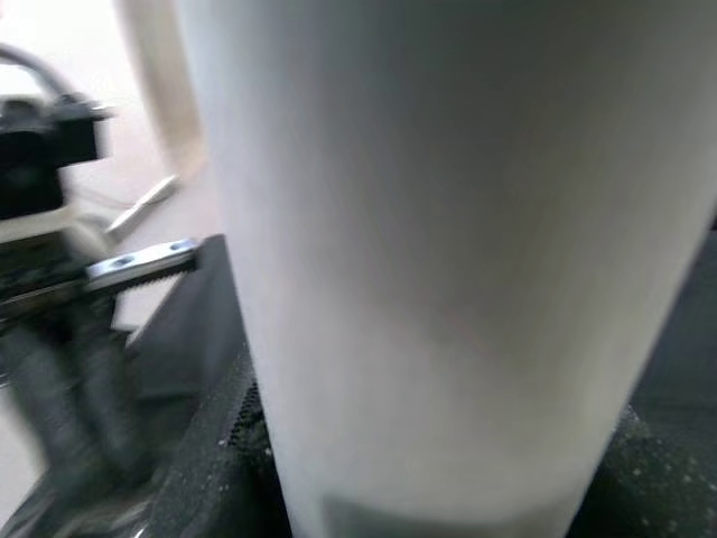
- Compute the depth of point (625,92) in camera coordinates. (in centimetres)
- 3.5 cm
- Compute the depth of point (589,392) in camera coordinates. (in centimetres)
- 5.1 cm
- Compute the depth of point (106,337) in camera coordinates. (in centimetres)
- 18.6 cm
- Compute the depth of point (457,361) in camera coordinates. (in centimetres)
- 4.6 cm
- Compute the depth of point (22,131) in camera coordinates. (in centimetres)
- 16.0 cm
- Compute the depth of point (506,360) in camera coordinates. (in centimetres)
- 4.5 cm
